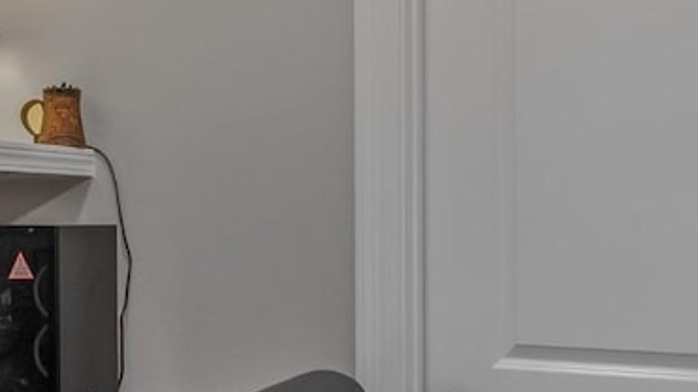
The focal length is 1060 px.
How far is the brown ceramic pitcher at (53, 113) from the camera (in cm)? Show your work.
Edges: (19, 117), (82, 117)
True span ≈ 13.0 cm
Span in pixels = 82 − 19 = 63 px
Depth = focal length × true span / span in pixels = 1060 × 13.0 / 63 = 218.7 cm
